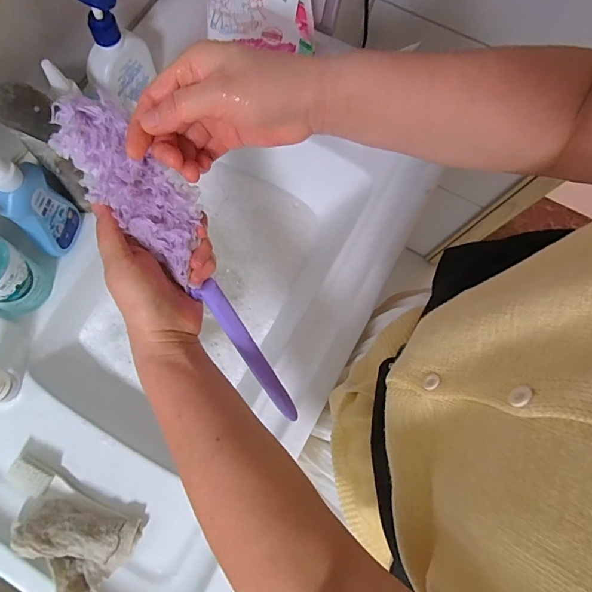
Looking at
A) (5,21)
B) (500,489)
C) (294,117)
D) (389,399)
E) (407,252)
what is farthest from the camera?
(407,252)

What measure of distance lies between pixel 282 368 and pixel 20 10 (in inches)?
19.51

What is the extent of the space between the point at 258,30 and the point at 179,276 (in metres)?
0.411

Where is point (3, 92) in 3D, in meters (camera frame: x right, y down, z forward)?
(-0.279, -0.193, 0.343)

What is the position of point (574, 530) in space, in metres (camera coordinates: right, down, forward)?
(0.108, 0.092, 0.173)

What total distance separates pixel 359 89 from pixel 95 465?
471 millimetres

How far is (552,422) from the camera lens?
0.672ft

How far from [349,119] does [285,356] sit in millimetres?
304

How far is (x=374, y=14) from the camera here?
30.98 inches

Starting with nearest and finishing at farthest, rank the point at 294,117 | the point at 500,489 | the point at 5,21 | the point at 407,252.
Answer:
the point at 500,489, the point at 294,117, the point at 5,21, the point at 407,252

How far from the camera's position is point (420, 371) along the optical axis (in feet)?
1.001

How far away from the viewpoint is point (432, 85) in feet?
0.871

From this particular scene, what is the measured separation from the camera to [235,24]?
0.509m

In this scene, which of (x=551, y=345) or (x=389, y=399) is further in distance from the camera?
(x=389, y=399)

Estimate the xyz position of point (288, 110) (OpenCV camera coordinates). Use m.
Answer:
(-0.006, -0.119, 0.250)

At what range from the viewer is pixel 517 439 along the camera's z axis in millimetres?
218

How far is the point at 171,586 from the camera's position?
428 mm

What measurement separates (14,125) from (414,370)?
410 millimetres

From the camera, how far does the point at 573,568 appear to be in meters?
0.168

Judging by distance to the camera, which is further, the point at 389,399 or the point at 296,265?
the point at 296,265

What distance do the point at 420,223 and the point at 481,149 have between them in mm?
1156

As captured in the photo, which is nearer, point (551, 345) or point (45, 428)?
point (551, 345)

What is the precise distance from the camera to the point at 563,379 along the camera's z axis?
210 mm
